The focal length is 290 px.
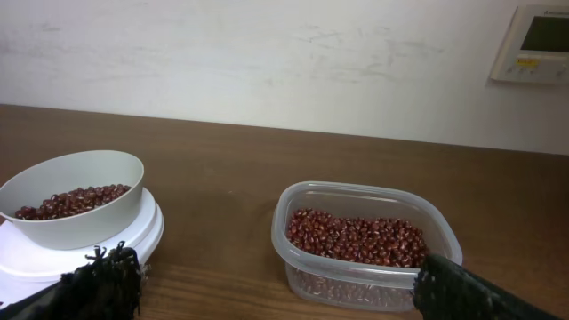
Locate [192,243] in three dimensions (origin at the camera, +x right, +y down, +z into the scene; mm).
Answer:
(-102, 95, 329)

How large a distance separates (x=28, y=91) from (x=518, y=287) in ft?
3.087

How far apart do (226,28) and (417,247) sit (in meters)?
0.494

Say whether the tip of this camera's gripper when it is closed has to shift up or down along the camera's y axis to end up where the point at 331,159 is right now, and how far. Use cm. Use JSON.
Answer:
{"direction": "up", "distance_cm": 3.5}

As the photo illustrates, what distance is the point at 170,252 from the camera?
1.035 feet

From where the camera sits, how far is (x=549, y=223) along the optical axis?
39.7 cm

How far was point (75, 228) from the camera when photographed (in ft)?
0.791

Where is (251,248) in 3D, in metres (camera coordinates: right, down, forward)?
(-0.035, 0.101, 0.327)

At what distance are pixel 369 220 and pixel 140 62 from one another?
0.551m

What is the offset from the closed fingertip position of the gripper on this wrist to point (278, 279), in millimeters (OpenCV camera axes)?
(-3, 87, 198)

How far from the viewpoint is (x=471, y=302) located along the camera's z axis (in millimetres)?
69

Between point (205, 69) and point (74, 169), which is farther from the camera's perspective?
point (205, 69)

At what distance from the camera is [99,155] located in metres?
0.326

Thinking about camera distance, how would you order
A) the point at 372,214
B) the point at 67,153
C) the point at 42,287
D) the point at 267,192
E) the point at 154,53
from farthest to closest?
the point at 154,53
the point at 67,153
the point at 267,192
the point at 372,214
the point at 42,287

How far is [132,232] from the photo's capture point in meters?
0.288

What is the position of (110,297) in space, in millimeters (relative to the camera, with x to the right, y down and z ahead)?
(-48, 39, 81)

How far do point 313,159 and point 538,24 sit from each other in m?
0.448

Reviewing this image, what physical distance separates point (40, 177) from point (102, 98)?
0.406 metres

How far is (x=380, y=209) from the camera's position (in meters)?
0.314

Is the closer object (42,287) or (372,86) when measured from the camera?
(42,287)

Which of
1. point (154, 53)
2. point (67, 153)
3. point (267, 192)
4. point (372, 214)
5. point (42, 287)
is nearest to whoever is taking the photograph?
point (42, 287)

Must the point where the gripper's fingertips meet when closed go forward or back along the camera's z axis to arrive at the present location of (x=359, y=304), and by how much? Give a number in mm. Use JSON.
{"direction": "forward", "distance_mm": 164}

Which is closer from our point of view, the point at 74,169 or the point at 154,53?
the point at 74,169

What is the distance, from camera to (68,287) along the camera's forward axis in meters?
0.066

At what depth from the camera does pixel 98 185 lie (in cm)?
33.4

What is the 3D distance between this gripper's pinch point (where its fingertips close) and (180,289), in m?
0.226

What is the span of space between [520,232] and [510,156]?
27.0cm
